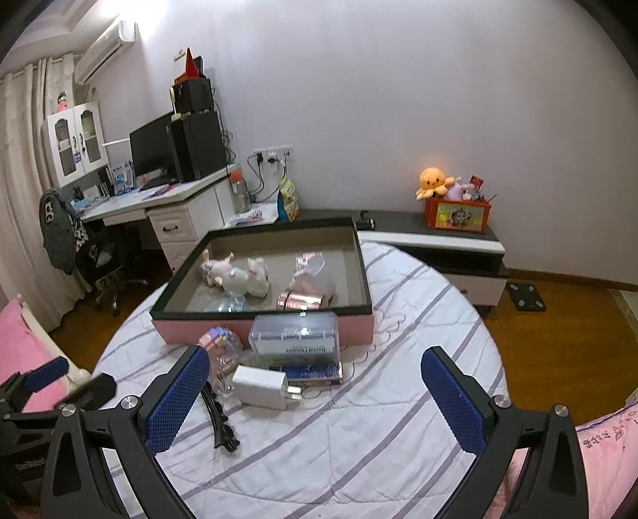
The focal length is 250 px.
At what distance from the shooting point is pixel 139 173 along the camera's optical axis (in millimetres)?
1430

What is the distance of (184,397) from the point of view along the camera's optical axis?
76 millimetres

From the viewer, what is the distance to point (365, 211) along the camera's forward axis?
1.306 m

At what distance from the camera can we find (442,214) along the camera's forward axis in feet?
3.693

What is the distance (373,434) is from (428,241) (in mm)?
1013

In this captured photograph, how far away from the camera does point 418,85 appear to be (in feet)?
3.254

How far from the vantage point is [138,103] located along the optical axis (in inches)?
51.25

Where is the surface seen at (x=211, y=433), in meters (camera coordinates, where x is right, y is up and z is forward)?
(-0.106, -0.169, 0.190)

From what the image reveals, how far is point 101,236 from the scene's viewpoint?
51.16 inches

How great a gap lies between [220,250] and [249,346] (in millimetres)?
252

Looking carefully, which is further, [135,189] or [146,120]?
[135,189]

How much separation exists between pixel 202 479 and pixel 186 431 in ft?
0.189

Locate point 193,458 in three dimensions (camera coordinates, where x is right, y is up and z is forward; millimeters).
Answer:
(-119, -186, 163)

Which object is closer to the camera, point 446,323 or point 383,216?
point 446,323

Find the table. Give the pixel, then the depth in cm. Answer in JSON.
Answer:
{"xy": [360, 447], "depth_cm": 17.4}

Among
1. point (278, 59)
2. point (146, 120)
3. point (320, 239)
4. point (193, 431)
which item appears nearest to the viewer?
point (193, 431)

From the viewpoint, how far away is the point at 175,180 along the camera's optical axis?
126.5cm

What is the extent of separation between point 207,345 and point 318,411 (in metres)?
0.134
